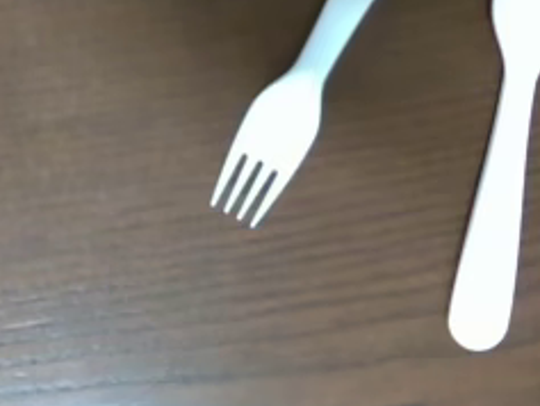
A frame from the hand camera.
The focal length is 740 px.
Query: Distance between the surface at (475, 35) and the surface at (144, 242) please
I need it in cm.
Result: 14.6 cm
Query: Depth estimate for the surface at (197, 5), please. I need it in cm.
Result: 27.3 cm
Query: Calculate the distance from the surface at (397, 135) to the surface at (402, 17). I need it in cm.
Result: 4.5 cm
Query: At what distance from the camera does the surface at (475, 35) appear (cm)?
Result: 28.0 cm
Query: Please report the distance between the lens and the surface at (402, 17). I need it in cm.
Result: 27.8 cm
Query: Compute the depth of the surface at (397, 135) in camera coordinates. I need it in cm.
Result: 27.6 cm
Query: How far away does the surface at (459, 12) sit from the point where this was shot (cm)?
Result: 28.0 cm
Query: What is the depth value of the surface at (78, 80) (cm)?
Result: 26.8 cm
